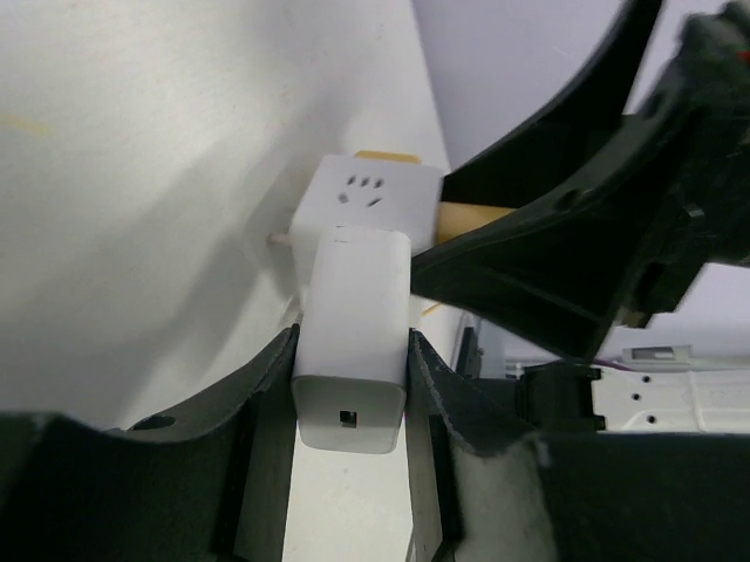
Prompt: In the real world, how wide is the white socket block @ (349, 363)?
Response: Approx. 2.9 cm

Prompt: What is the longest measurement of the white socket block @ (349, 363)?
Response: Approx. 7.1 cm

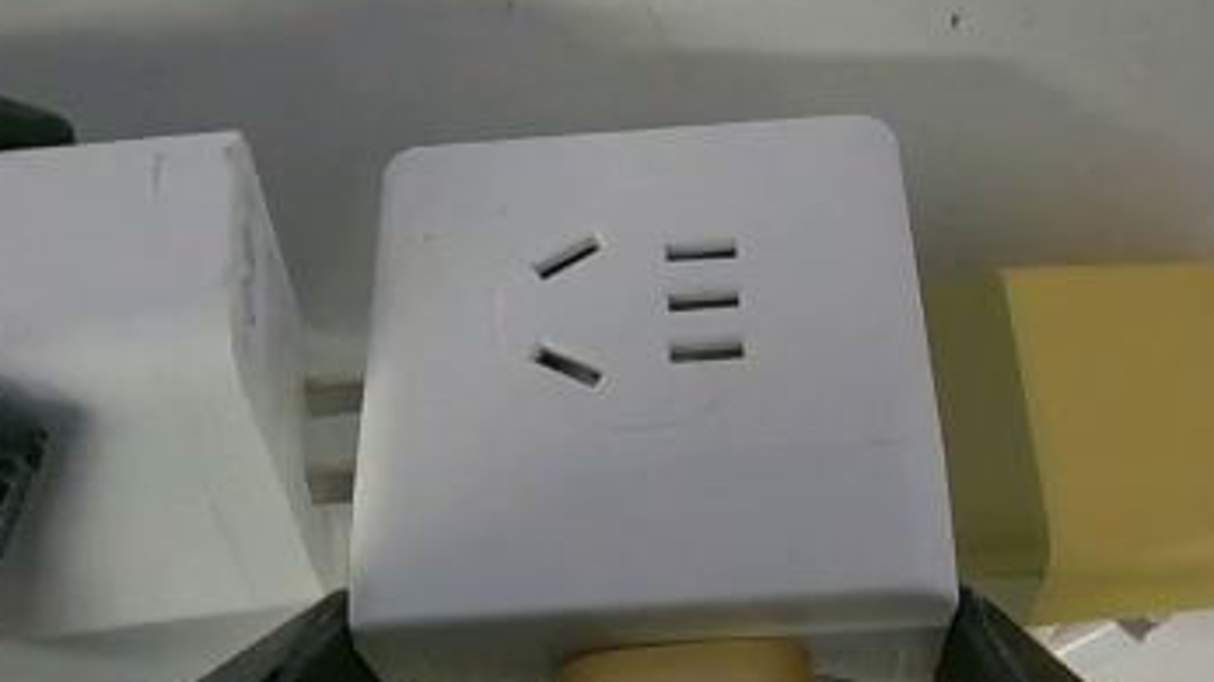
Prompt: In the real world, how wide is the white socket adapter @ (655, 421)?
Response: Approx. 5.8 cm

